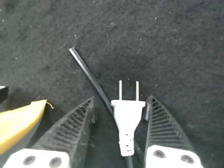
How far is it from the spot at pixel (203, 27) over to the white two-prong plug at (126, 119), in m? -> It's about 0.089 meters.
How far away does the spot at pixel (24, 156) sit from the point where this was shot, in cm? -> Around 7.3 centimeters.
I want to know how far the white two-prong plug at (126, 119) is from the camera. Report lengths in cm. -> Roughly 11.1 centimeters.
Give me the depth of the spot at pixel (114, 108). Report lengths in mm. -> I'd say 116 millimeters.
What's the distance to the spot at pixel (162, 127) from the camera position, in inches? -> 3.7 inches from the camera.
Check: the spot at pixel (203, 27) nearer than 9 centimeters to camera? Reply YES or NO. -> NO.
